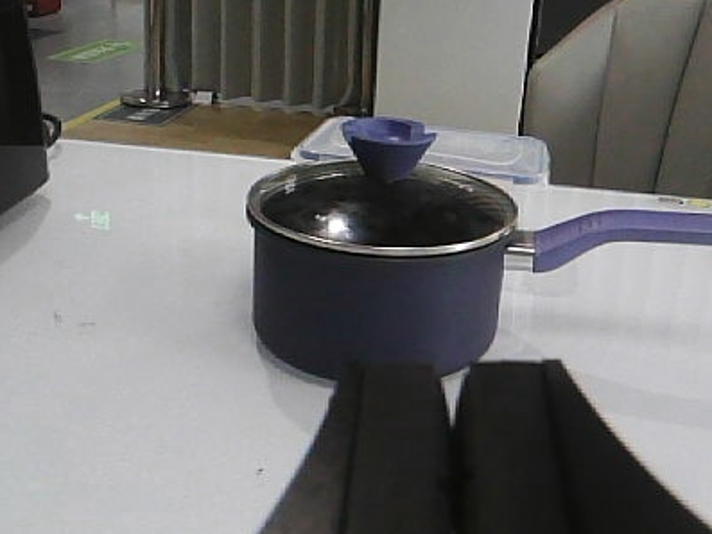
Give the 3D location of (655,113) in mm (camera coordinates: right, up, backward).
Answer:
(549, 280, -1568)

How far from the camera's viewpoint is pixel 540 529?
0.281ft

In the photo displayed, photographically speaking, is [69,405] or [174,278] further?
[174,278]

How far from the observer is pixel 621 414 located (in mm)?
524

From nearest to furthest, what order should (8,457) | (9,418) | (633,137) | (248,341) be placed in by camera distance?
(8,457) → (9,418) → (248,341) → (633,137)

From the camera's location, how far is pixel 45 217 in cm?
76.2

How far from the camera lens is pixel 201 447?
0.480m

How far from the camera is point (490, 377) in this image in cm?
11.2

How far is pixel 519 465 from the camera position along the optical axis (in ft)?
0.311

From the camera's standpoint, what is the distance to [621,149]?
5.251 feet

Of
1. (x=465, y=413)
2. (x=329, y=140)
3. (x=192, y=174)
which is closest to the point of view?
(x=465, y=413)

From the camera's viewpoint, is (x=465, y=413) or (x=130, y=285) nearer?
(x=465, y=413)

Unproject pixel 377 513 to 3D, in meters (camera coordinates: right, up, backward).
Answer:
(0.002, -0.023, -0.085)

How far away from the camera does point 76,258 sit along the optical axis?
2.261 ft

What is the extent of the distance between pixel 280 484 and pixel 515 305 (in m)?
0.265

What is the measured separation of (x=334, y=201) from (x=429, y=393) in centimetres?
45.4

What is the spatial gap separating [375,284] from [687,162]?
1.198m

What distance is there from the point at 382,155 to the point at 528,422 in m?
0.450

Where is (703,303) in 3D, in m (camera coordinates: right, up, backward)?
(0.271, -0.029, -0.675)

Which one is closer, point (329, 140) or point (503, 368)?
point (503, 368)

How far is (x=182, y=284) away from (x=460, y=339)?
22.3 cm

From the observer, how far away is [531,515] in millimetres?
88

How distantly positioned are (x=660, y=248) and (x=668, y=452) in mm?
327
